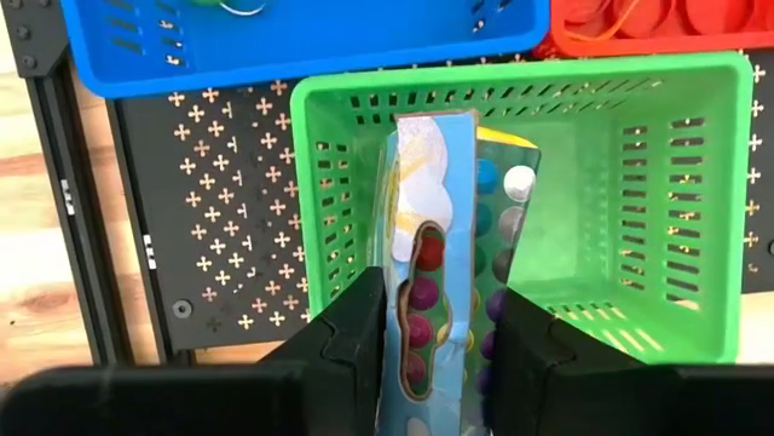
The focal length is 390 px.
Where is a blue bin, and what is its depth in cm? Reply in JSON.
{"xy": [302, 44], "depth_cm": 17.7}
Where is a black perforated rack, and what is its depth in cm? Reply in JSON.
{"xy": [207, 242], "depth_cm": 19.0}
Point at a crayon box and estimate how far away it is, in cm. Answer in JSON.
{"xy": [438, 242], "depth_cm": 7.4}
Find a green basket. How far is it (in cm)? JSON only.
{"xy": [677, 193], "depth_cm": 15.2}
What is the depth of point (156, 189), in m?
0.186
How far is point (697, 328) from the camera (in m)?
0.147
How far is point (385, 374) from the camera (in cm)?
7.9
